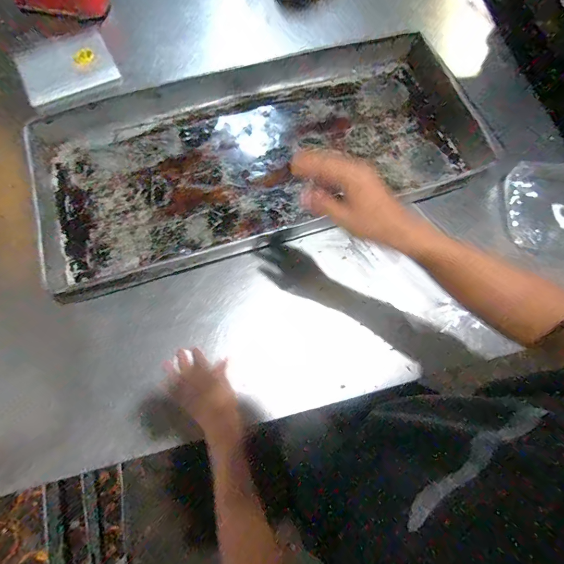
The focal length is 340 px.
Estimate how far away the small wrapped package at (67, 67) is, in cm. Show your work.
Opposite edges: (21, 80), (108, 49)
Real size: about 20.2 cm
Size in the image = sqrt((108 - 21)^2 + (80 - 49)^2) = 92 px
Distance from the camera = focal length * real size / size in the image = 340 * 20.2 / 92 = 74.7 cm
